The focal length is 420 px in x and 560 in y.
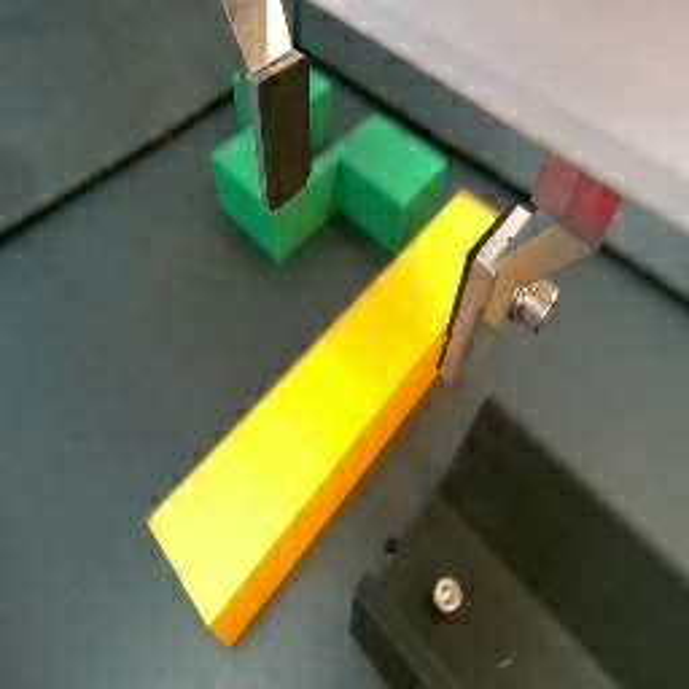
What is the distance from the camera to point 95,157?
0.291 meters

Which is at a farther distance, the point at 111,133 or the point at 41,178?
the point at 111,133

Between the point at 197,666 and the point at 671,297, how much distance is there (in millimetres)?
296

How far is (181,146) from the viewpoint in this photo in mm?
318

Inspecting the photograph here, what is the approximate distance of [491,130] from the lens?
29.7cm

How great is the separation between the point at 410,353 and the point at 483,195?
15.3 cm

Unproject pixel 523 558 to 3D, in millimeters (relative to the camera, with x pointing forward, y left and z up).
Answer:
(170, -76, -64)

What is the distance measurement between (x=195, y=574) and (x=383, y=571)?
7.5 cm

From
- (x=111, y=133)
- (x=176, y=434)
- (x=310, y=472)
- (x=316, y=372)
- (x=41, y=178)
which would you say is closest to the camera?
(x=310, y=472)

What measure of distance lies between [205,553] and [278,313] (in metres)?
0.121

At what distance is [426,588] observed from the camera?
0.170 metres

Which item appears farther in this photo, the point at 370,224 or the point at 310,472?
the point at 370,224

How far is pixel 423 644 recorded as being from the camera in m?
0.123

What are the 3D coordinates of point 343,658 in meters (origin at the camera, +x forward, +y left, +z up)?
(0.164, -0.003, -0.091)

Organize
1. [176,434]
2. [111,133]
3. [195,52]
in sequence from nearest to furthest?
[176,434], [111,133], [195,52]

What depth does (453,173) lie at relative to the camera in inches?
12.02

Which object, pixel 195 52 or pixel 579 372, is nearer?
pixel 579 372

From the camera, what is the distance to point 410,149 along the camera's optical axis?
0.877 feet

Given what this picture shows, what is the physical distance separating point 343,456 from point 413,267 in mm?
85

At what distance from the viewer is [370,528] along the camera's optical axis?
188 millimetres

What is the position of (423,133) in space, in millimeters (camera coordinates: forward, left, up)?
(326, -68, 125)

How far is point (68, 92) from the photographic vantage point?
0.908 ft

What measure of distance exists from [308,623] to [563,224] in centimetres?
14.4
